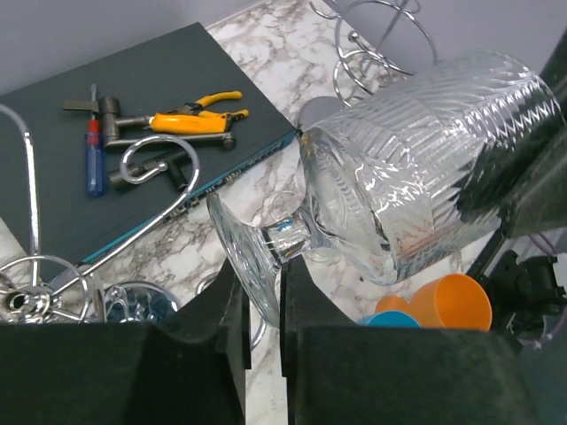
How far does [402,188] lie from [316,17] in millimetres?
845

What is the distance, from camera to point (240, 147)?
22.77 inches

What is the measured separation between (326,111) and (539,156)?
0.608 meters

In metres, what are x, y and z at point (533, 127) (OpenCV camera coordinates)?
(0.078, -0.028, 0.108)

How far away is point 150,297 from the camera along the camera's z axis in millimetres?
487

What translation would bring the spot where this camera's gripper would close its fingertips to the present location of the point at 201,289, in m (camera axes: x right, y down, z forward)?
(-0.122, 0.092, 0.376)

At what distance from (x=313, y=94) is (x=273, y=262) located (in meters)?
0.657

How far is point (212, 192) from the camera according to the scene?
577mm

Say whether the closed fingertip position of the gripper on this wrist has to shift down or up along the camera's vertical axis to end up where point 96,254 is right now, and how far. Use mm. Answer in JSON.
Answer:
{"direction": "down", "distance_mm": 32}

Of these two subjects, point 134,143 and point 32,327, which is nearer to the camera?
point 32,327

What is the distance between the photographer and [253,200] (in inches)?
23.55

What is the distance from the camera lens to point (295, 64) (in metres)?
0.738

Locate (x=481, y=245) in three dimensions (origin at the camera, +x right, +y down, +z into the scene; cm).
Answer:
(38.7, 5.7, 68.5)

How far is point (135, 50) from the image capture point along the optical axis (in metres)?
0.599

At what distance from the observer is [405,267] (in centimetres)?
11.1

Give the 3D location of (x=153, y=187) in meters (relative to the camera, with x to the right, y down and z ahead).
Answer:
(-0.198, -0.044, 0.517)

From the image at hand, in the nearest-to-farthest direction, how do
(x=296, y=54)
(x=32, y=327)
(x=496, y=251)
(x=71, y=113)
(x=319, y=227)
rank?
(x=32, y=327)
(x=319, y=227)
(x=71, y=113)
(x=496, y=251)
(x=296, y=54)

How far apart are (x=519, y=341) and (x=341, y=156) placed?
69.9cm

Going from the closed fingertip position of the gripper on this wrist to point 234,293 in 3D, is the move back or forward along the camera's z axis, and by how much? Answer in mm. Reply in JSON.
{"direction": "back", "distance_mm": 53}

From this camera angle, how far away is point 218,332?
66mm

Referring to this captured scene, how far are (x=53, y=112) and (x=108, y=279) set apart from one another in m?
0.267

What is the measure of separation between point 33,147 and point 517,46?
0.842 metres

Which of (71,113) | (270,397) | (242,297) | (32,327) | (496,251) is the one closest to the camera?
(32,327)

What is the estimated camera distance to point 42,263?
1.444ft

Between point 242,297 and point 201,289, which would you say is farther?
point 201,289

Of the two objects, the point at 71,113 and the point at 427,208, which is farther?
the point at 71,113

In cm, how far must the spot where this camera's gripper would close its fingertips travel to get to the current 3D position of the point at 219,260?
41.2
